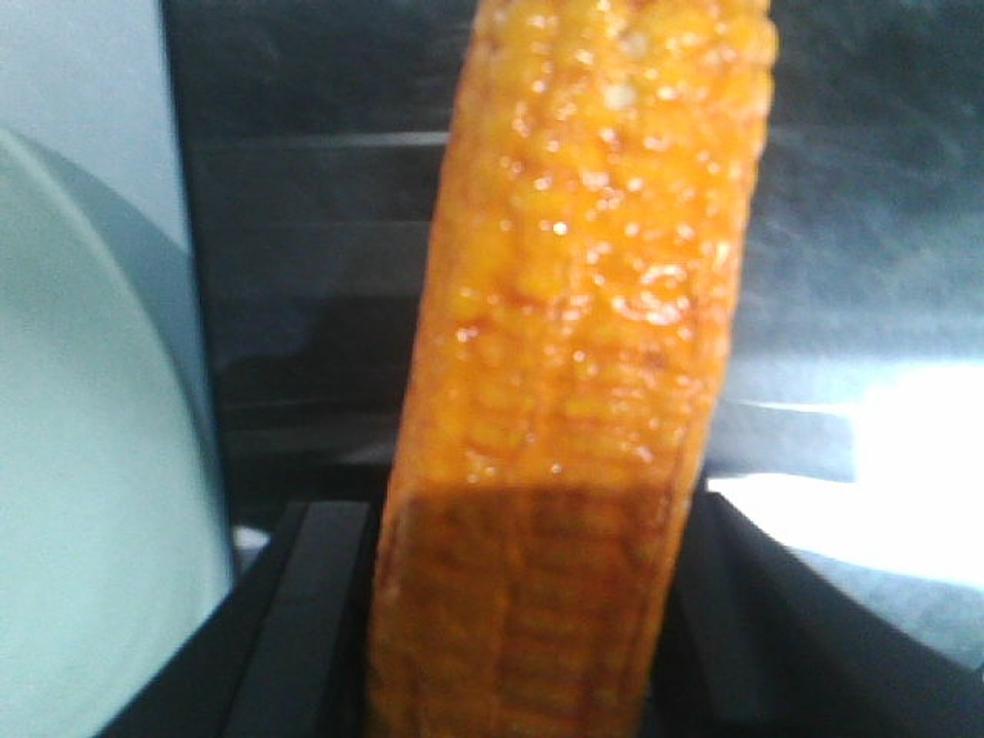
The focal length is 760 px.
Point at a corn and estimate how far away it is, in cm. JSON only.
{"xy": [609, 126], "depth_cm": 8.0}
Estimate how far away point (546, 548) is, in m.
0.084
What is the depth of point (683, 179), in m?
0.082
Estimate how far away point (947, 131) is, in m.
0.117
